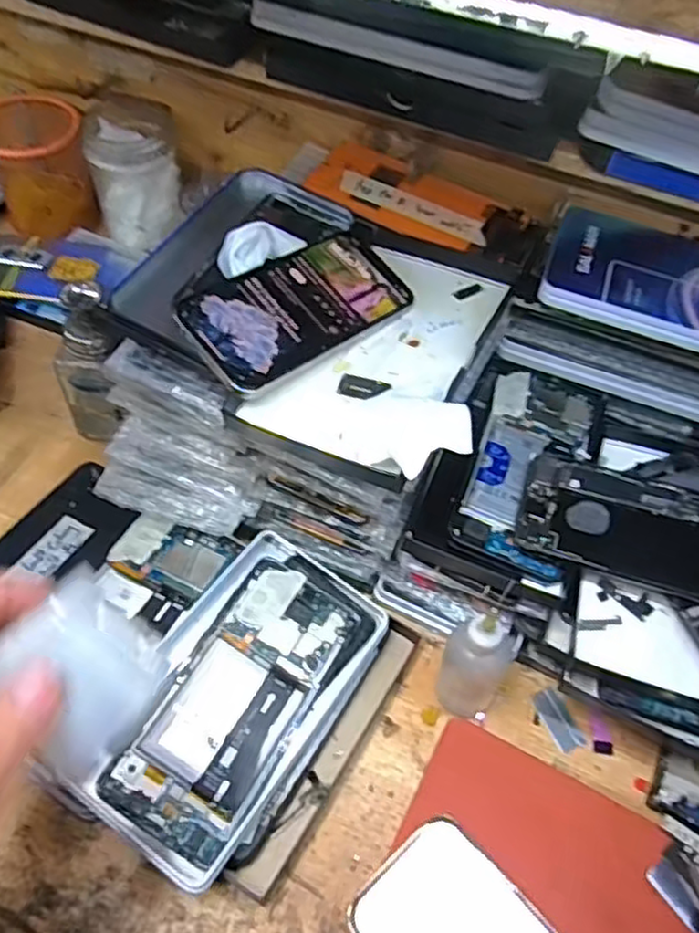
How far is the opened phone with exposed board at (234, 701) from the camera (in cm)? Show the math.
Edge pixels: (329, 576), (147, 836)
Actual span ≈ 17.9 cm
Span in pixels = √((329 - 147)² + (836 - 576)²) = 317 px
Focal length ≈ 710 px
Depth = focal length × actual span / span in pixels = 710 × 17.9 / 317 = 40.1 cm
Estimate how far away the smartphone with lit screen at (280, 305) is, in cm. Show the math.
Edge pixels: (199, 349), (373, 251)
Actual span ≈ 12.2 cm
Span in pixels = √((373 - 199)² + (349 - 251)²) = 200 px
Depth = focal length × actual span / span in pixels = 710 × 12.2 / 200 = 43.3 cm
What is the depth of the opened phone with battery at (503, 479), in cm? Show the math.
Edge pixels: (553, 379), (507, 563)
Actual span ≈ 12.8 cm
Span in pixels = √((553 - 507)² + (563 - 379)²) = 190 px
Depth = focal length × actual span / span in pixels = 710 × 12.8 / 190 = 47.8 cm
